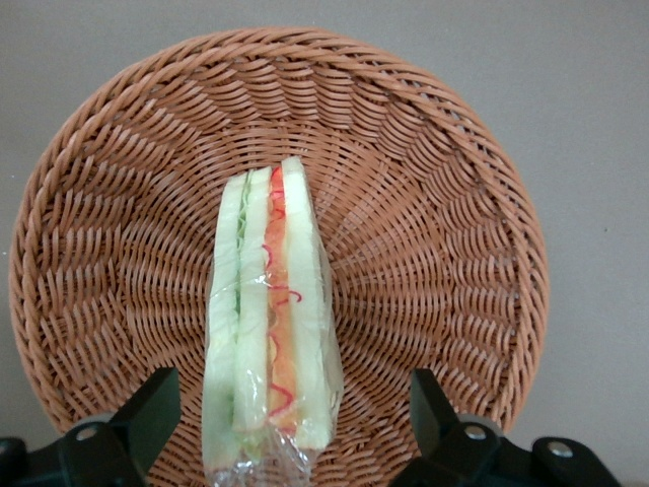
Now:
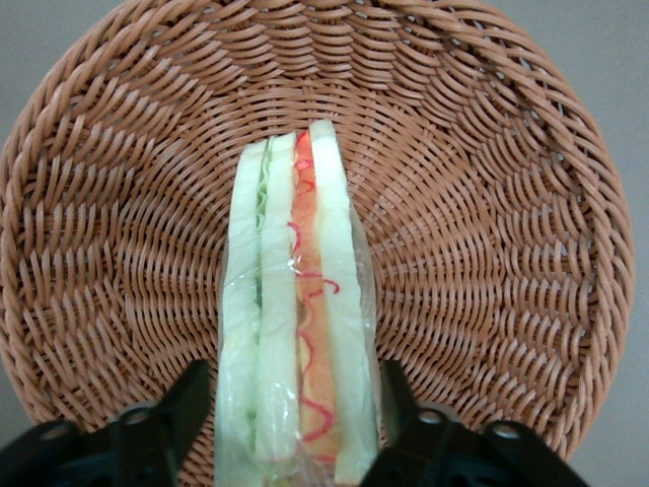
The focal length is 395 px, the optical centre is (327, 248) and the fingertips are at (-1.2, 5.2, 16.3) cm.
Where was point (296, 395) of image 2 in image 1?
[265, 380]
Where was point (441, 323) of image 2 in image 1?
[399, 326]
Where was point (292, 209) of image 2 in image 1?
[265, 233]
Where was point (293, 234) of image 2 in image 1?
[266, 254]
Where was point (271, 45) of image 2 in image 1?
[249, 95]
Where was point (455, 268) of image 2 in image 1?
[410, 279]
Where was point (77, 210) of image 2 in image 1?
[86, 233]
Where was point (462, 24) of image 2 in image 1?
[401, 84]
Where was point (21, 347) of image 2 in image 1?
[39, 351]
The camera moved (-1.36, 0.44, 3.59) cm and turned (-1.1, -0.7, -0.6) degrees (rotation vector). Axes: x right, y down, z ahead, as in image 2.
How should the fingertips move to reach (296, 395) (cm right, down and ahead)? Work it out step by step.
Same point in image 1: (265, 380)
Lens distortion: small
With the camera's turn undone = (265, 380) rotated by (1.1, 0.7, 0.6) degrees = (269, 371)
Parallax in x = 269 - 296 = -27 px
Pixels from centre = 269 - 327 = -58 px
Depth = (focal length * move right - pixels from centre * move ahead) / parallax = (395 * (-1.36) - (-58) * 3.59) / (-27) = (-537.2 - (-208.22)) / (-27) = -328.98 / (-27) = 12.2 cm
Right of the camera = (x - centre x) * depth / focal length = (296 - 327) * 12.2 / 395 = -1.0 cm
Down from the camera = (y - centre y) * depth / focal length = (395 - 248) * 12.2 / 395 = 4.5 cm
Offset = (right, down, depth) - fingertips = (-1.0, 4.5, 12.2) - (-1.2, 5.2, 16.3) = (0.2, -0.7, -4.1) cm
Between the fingers? maybe
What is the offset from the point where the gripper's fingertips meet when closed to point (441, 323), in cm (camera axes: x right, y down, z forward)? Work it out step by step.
Same point in image 1: (399, 326)
Lens distortion: small
With the camera's turn undone = (399, 326) rotated by (1.1, 0.7, 0.6) degrees = (403, 319)
Parallax in x = 403 - 441 = -38 px
Pixels from centre = 403 - 327 = 76 px
Depth = (focal length * move right - pixels from centre * move ahead) / parallax = (395 * (-1.36) - 76 * 3.59) / (-38) = (-537.2 - 272.84) / (-38) = -810.04 / (-38) = 21.3 cm
Right of the camera = (x - centre x) * depth / focal length = (441 - 327) * 21.3 / 395 = 6.1 cm
Down from the camera = (y - centre y) * depth / focal length = (323 - 248) * 21.3 / 395 = 4.0 cm
Offset = (right, down, depth) - fingertips = (6.1, 4.0, 21.3) - (-1.2, 5.2, 16.3) = (7.3, -1.2, 5.0) cm
Between the fingers? no
